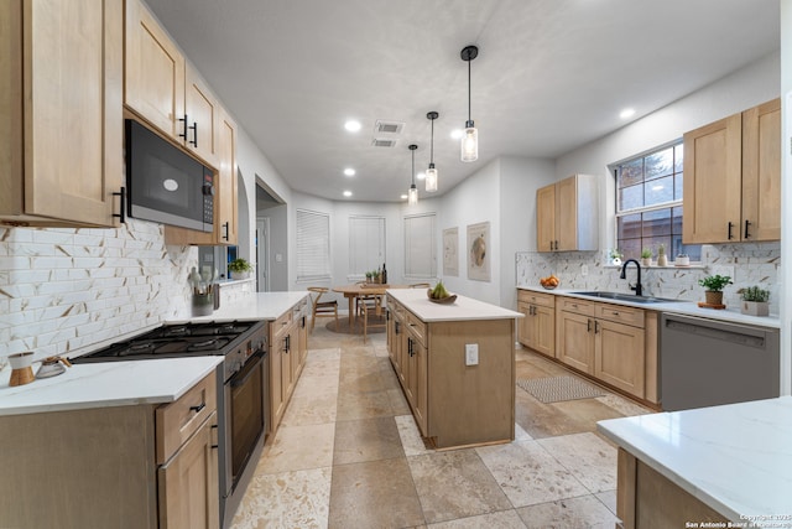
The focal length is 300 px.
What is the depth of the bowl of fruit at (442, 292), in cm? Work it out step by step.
Endpoints: (427, 295), (456, 295)
Real span: about 25.5 cm
Span in the image = 456 - 427 = 29 px
Depth = focal length * real span / span in the image = 300 * 25.5 / 29 = 263.8 cm
